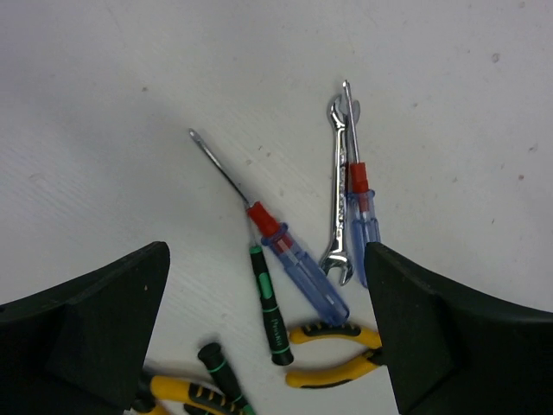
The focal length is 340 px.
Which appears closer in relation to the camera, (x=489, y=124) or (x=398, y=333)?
(x=398, y=333)

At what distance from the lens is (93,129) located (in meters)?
0.222

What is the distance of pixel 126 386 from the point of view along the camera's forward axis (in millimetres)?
108

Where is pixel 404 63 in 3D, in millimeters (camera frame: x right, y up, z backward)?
(100, 118, -266)

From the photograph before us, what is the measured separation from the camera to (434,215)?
0.967ft

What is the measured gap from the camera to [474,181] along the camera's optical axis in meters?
0.299

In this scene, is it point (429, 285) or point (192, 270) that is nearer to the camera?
point (429, 285)

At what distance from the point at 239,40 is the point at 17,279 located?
22.3cm

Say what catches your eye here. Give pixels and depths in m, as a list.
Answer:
- wrench (339, 194): 0.268 m

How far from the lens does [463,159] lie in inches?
11.54

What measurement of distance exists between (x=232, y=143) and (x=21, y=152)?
136 millimetres

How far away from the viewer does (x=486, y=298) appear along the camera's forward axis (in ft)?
0.275

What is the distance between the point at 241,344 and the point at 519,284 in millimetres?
278

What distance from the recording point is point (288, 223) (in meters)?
0.264

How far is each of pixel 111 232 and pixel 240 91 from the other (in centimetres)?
13.5

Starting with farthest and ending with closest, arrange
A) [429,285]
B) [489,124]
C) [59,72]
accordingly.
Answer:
[489,124], [59,72], [429,285]

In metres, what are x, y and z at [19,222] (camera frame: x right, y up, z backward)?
(-0.171, -0.007, -0.220)

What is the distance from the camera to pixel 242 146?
0.808 feet
